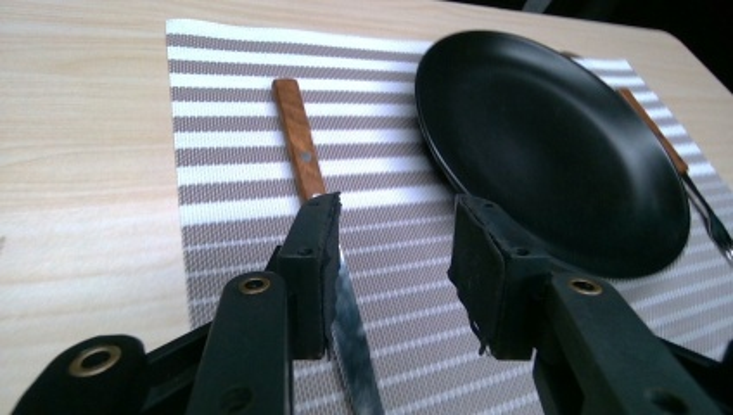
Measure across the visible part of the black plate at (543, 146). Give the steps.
True span ≈ 20.5 cm
Opposite edges: (423, 60), (683, 243)
Span in the image = √((683 - 423)² + (243 - 60)²) = 318 px
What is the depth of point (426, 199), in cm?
22.7
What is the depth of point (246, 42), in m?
0.251
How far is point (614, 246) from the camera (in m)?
0.235
